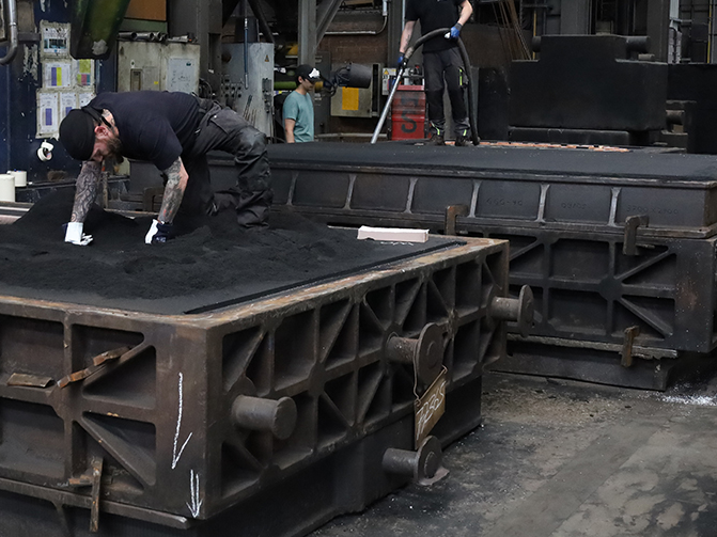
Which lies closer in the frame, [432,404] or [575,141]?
[432,404]

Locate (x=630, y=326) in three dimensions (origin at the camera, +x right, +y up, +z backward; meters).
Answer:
(1.49, -0.31, -6.23)

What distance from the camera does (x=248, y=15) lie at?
1342 centimetres

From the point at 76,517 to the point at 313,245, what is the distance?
5.05ft

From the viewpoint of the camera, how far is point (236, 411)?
337 cm

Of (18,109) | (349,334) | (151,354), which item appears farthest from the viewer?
(18,109)

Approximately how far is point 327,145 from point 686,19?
15.6m

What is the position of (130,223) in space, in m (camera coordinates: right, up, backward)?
(-1.07, 0.21, -5.19)

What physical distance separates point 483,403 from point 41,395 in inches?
119

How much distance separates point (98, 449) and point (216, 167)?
4071 mm

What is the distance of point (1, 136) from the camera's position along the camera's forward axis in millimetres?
9231

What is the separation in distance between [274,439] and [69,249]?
1.36m

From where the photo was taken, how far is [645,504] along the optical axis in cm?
448

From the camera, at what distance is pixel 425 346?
4276 millimetres

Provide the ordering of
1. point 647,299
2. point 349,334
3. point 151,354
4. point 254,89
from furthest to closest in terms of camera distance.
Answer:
point 254,89 → point 647,299 → point 349,334 → point 151,354

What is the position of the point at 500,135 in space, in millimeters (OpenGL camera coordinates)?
(1507, 1422, -11871)

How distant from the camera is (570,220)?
6.34 metres

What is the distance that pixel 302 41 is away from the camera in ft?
45.1

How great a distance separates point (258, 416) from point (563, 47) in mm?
7348

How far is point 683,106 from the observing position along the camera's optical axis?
1171 centimetres

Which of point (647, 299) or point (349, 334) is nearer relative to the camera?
point (349, 334)

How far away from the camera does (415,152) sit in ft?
26.2

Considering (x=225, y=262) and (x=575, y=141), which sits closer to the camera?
(x=225, y=262)
